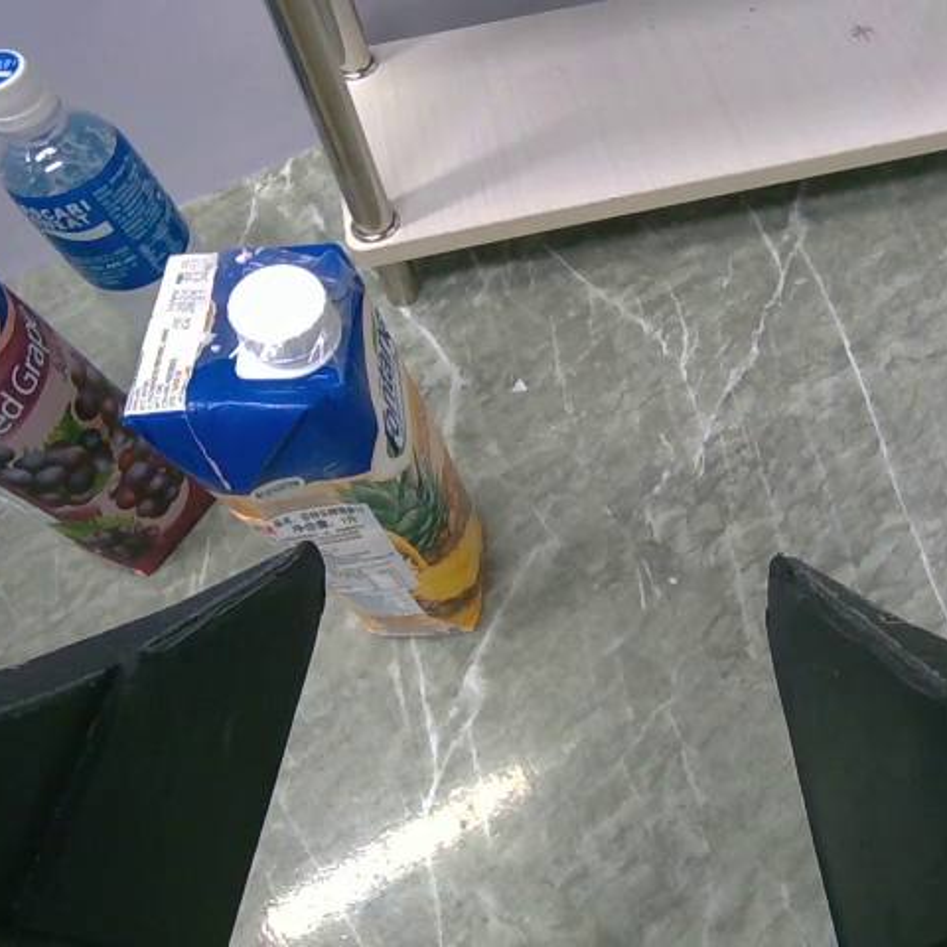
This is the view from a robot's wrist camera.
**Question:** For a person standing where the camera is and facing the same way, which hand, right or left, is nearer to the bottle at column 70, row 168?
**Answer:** left

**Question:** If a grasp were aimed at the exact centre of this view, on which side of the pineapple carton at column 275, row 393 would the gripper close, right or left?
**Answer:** right

